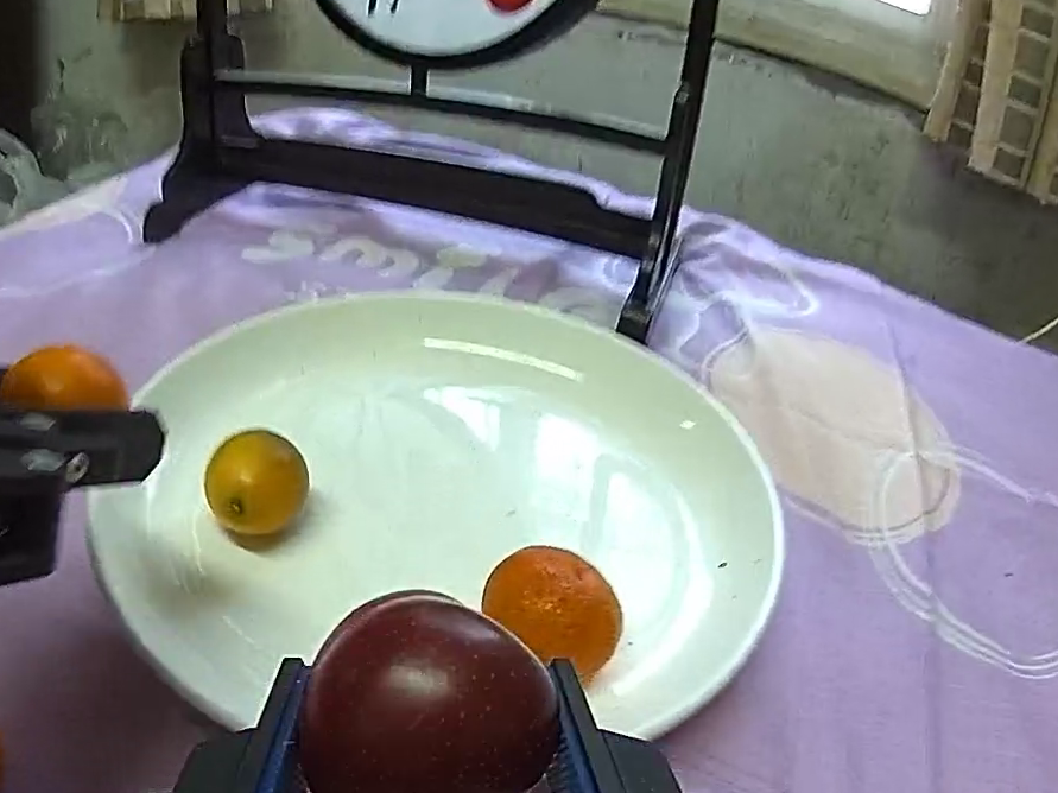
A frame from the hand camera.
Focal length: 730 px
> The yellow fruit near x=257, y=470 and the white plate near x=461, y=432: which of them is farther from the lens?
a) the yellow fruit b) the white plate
b)
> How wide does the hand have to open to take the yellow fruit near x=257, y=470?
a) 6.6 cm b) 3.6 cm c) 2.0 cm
b)
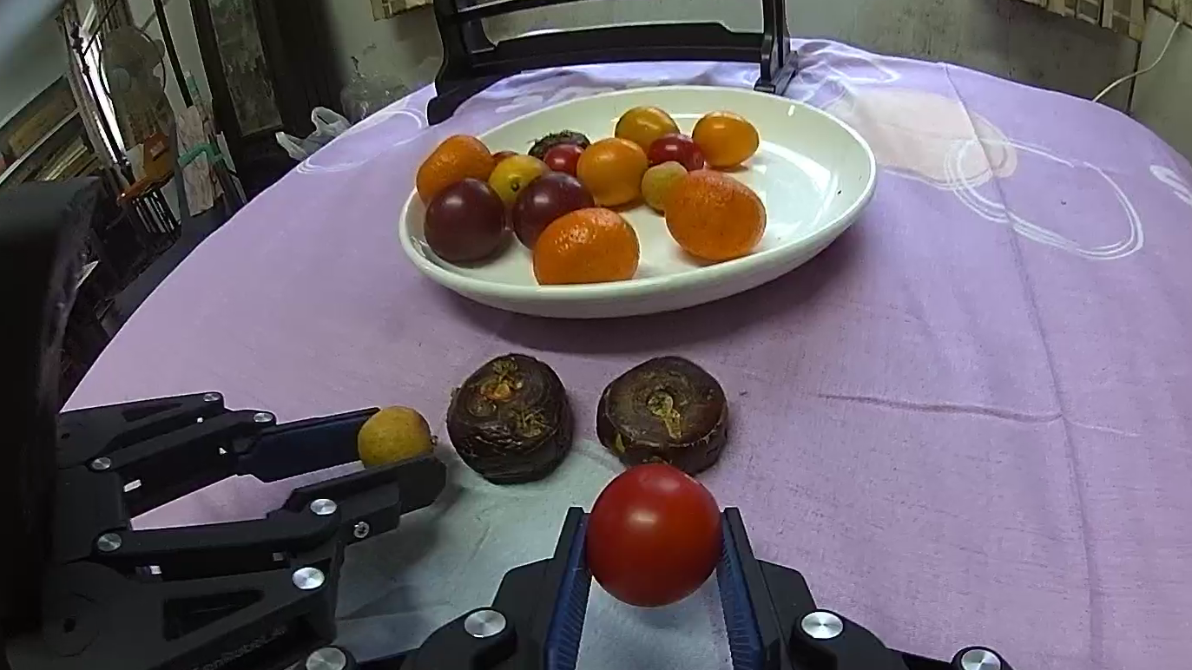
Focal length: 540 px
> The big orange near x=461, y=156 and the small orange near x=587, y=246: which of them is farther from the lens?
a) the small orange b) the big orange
b)
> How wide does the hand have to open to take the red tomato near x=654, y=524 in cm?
2.8 cm
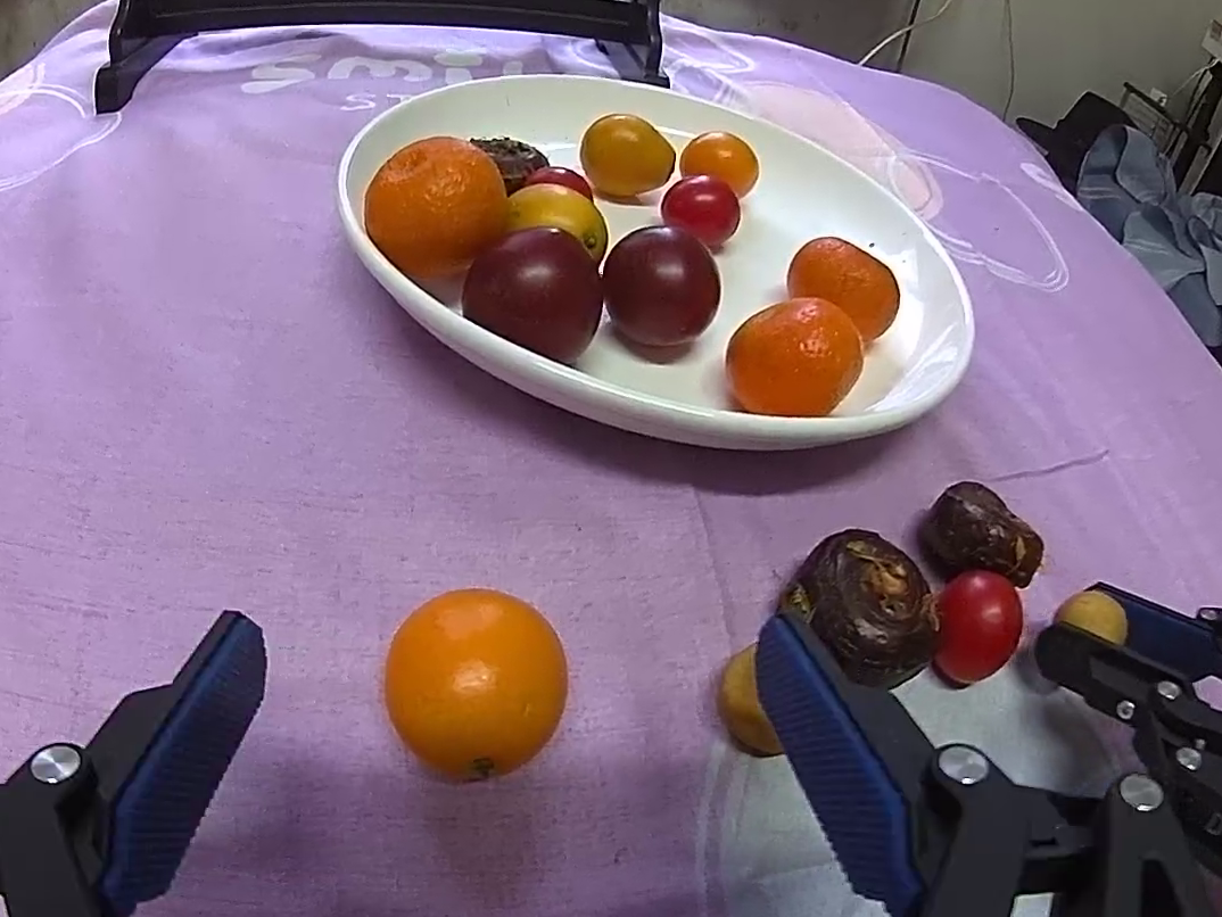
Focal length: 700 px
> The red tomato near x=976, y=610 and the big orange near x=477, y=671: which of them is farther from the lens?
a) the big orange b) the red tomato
b)
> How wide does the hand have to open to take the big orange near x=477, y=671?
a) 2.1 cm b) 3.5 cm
b)
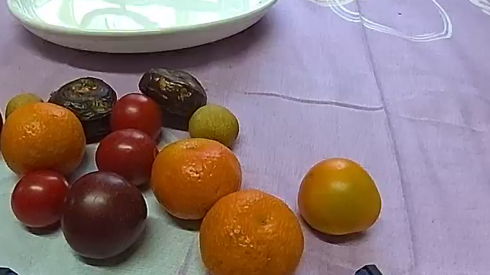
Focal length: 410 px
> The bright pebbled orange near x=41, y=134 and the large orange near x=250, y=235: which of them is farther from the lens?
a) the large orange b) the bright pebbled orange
b)
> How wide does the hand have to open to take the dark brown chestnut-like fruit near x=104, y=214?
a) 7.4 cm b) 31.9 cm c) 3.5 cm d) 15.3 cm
c)
